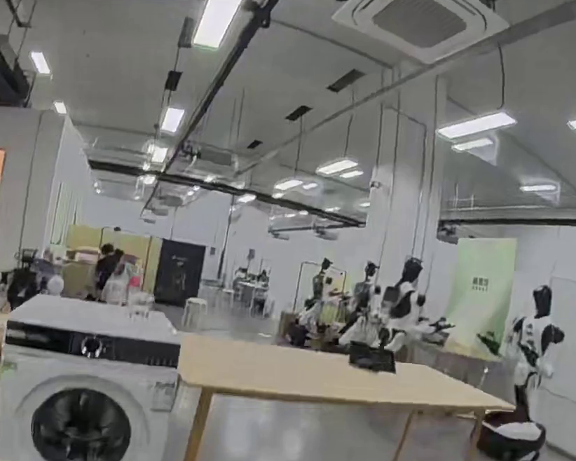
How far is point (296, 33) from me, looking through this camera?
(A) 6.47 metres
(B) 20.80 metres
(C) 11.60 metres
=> (A)
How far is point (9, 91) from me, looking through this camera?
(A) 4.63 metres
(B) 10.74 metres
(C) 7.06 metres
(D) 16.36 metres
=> (A)
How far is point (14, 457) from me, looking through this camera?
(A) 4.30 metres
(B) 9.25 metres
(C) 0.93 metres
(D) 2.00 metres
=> (C)
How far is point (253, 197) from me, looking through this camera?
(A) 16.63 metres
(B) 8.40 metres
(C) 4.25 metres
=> (B)
